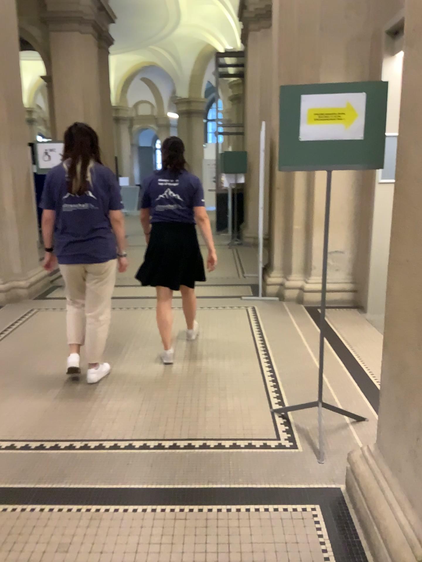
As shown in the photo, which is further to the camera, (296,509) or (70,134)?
(70,134)

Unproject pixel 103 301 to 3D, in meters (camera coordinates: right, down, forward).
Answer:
(-0.76, 0.18, 3.34)

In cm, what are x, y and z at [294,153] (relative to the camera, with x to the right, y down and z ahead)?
(42, -60, 233)

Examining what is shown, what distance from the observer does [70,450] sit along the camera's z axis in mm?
2471

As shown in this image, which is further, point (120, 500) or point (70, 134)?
point (70, 134)

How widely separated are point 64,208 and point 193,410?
1477mm

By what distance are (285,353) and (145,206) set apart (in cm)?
157

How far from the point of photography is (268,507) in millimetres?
2025

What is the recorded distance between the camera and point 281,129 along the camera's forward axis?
2352 millimetres

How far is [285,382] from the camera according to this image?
3.22 m

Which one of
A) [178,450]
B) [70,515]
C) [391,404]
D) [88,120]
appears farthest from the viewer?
[88,120]

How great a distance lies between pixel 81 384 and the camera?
3.24 m

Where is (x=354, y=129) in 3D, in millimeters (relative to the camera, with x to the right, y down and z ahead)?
(688, -696, 2262)

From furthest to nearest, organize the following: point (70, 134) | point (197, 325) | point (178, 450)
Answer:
point (197, 325)
point (70, 134)
point (178, 450)

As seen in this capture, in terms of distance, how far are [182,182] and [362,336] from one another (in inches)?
82.8

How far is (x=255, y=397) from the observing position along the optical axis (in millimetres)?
3010

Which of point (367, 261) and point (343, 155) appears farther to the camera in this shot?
point (367, 261)

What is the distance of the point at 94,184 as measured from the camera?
3.01 meters

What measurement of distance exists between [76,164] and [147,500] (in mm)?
1984

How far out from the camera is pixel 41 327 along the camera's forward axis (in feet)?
14.1

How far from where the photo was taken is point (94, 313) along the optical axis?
330cm

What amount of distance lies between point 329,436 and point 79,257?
184 centimetres

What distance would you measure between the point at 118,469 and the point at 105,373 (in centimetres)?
118
